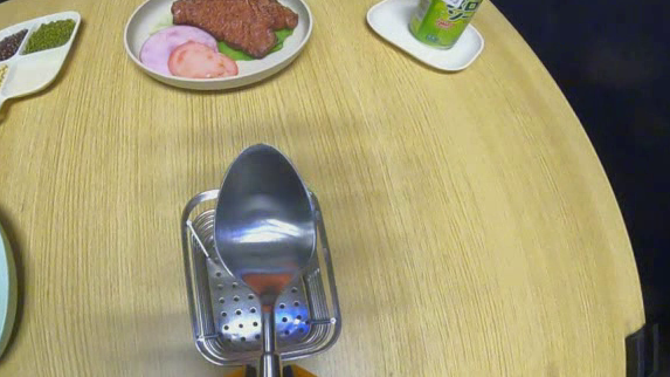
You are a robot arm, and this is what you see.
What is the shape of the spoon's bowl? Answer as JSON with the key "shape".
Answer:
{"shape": "oval"}
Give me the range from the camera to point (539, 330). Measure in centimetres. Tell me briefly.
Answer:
The camera sees point (539, 330) at a depth of 30.3 cm.
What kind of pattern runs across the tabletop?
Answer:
The tabletop has a fine, streaky wood-grain pattern.
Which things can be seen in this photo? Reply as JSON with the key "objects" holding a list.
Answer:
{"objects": ["spoon", "metal wire basket", "plate of food", "green can", "white tray under the can", "divided white dish", "pale green round item at the left edge", "table"]}
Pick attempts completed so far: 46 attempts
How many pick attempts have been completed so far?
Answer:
So far, 46 pick attempts have been completed.
